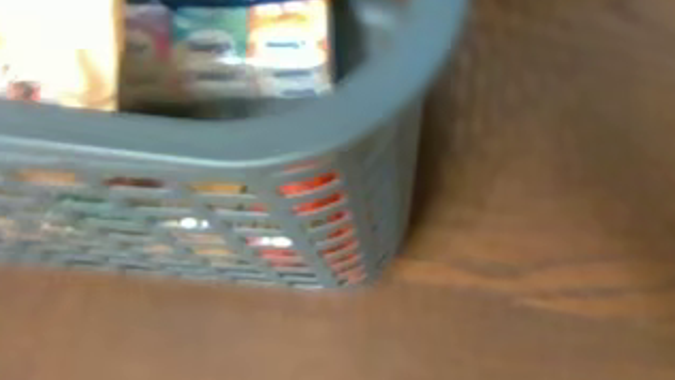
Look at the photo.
Comparing how far the spot at pixel (35, 135) and the spot at pixel (498, 287) are from the camera, the farther is the spot at pixel (498, 287).
The camera sees the spot at pixel (206, 159) at a depth of 21.3 cm.
Along the camera's viewing axis, the spot at pixel (594, 75) is 52.1 cm out.
The spot at pixel (3, 65) appears at a camera distance of 49.6 cm.
